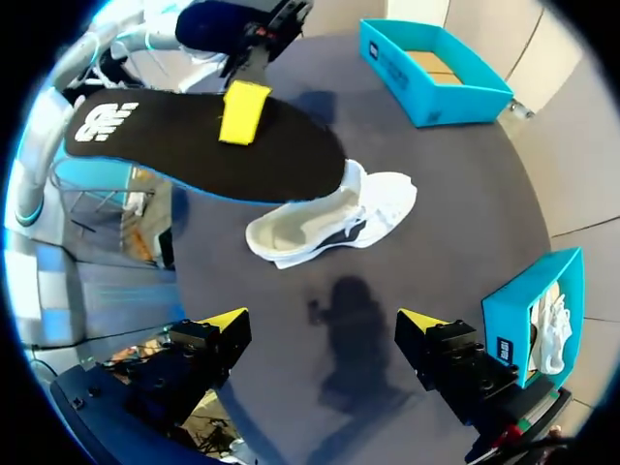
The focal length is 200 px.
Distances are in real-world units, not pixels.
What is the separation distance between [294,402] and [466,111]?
2.510ft

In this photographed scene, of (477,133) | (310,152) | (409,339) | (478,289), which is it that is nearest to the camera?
(409,339)

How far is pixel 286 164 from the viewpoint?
0.460ft

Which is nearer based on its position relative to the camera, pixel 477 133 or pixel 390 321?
pixel 390 321

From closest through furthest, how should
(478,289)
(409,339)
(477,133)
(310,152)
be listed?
1. (409,339)
2. (310,152)
3. (478,289)
4. (477,133)

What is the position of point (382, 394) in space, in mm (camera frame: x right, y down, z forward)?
(118, 316, 311)

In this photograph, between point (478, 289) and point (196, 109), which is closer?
point (196, 109)

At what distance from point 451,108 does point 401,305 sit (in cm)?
43.6

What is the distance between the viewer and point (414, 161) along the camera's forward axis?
0.377 meters

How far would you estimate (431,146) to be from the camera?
378 millimetres

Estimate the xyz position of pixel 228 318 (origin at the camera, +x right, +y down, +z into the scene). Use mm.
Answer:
(-44, 36, 81)

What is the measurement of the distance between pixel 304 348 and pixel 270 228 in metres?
0.230

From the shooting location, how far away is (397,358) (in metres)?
0.322

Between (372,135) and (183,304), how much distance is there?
0.581 m

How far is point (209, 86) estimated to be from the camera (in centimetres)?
50.3

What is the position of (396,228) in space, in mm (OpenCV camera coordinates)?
(135, -19, 361)

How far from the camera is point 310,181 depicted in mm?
153

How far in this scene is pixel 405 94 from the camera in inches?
14.05

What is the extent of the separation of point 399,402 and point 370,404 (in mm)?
63

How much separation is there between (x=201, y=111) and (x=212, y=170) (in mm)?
45

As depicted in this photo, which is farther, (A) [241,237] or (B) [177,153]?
(A) [241,237]

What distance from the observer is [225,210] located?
1.327 ft

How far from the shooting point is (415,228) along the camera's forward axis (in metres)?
0.357
